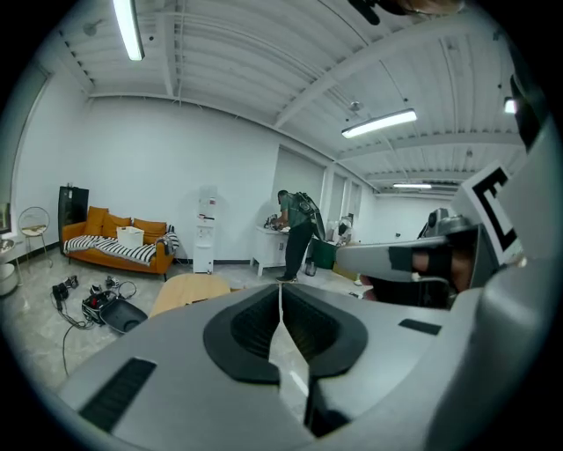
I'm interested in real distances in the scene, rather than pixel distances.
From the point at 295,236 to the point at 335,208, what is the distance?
241.3 centimetres

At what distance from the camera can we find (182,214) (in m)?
1.794

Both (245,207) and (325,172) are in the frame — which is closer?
(245,207)

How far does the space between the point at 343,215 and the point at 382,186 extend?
2313 mm

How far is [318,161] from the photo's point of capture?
9.930 ft

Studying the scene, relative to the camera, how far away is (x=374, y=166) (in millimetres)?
3191

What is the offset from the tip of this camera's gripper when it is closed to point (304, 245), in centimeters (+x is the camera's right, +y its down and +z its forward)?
(34.1, 26.9, 174.5)

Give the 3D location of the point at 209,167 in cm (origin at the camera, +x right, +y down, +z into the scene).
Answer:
(-113.1, -88.3, 190.4)

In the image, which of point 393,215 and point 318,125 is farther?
point 393,215

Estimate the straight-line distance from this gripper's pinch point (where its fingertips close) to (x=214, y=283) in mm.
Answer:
1067

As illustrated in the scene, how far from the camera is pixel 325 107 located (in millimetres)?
1643

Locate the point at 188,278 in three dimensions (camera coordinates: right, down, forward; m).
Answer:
(-0.725, 0.445, 0.886)

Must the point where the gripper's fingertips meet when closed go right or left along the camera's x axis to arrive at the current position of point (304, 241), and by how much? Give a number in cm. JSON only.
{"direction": "right", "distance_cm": 33.7}

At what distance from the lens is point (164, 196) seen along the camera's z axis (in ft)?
5.282

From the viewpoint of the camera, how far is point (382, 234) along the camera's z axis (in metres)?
4.355

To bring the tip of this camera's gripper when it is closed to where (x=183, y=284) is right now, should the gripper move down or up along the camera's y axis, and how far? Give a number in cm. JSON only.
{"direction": "down", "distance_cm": 40.1}

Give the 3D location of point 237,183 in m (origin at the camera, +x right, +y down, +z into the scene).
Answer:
(-0.726, -0.671, 2.177)

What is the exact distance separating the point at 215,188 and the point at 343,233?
10.209ft

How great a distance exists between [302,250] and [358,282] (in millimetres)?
1401

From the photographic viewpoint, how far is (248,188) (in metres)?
2.286

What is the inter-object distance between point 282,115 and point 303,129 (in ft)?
2.151

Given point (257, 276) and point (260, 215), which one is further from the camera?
point (260, 215)

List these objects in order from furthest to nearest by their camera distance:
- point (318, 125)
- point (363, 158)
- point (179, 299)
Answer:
point (363, 158)
point (318, 125)
point (179, 299)

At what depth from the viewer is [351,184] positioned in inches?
153.44

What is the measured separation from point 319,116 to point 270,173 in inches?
53.78

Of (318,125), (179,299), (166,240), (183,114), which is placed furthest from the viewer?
(318,125)

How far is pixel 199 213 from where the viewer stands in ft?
5.663
